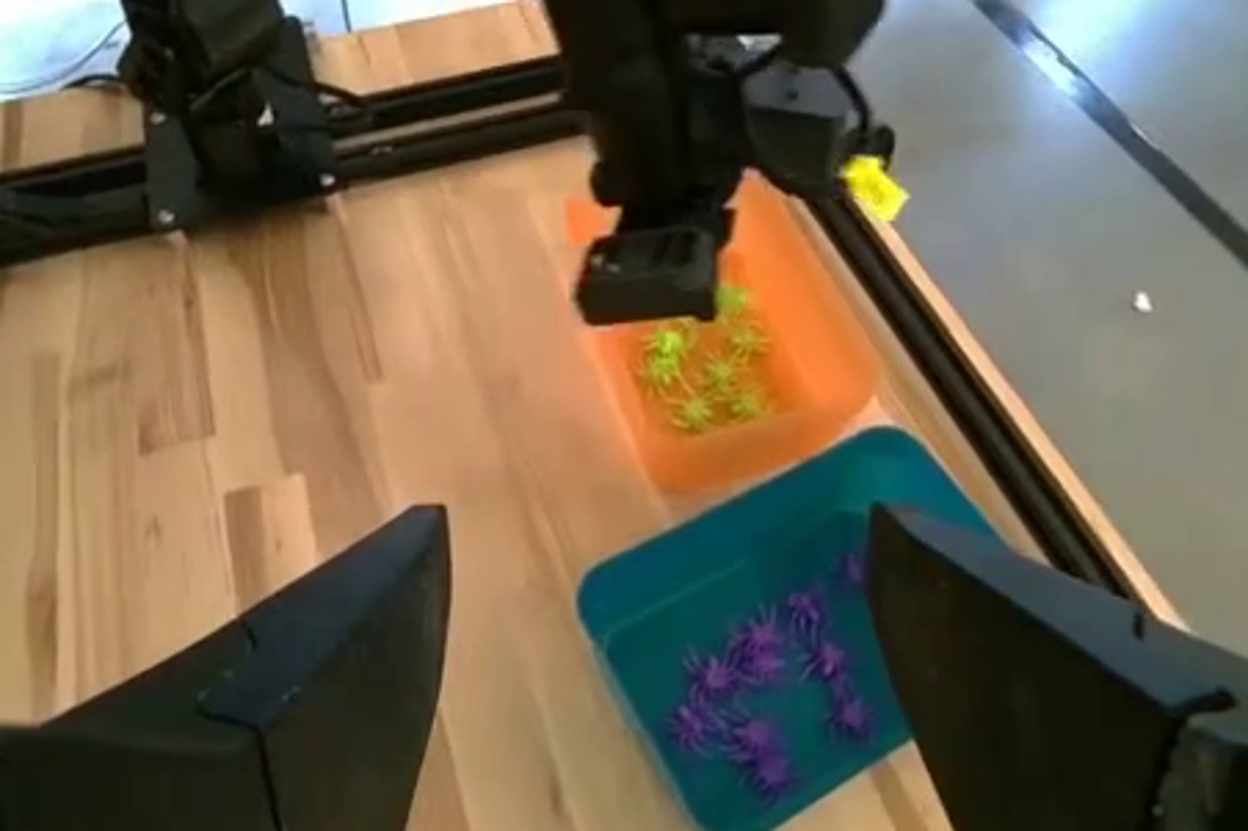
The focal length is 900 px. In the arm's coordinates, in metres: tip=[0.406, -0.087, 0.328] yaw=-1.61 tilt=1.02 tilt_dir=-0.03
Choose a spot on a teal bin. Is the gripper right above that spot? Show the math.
Teal bin: at (636, 614)
Where the gripper would land: below the image
Gap right in the image ≈ 0.008 m
Gap up in the image ≈ 0.130 m
Image right, in the arm's axes = (cos(yaw), sin(yaw)) = (cos(-1.61), sin(-1.61)) = (-0.039, -0.999)
Image up, in the arm's axes = (-sin(yaw), cos(yaw)) = (0.999, -0.039)
Move = gap right × image right + gap up × image up = 0.008 × (-0.039, -0.999) + 0.130 × (0.999, -0.039) = (0.130, -0.013) m
Goal = tip + move = (0.406, -0.087) + (0.130, -0.013) = (0.536, -0.100) m
Length of the move = √(0.130² + (-0.013)²) = 0.131 m
Lined up (within 0.02 m)? 0.131 ≥ 0.02, so no
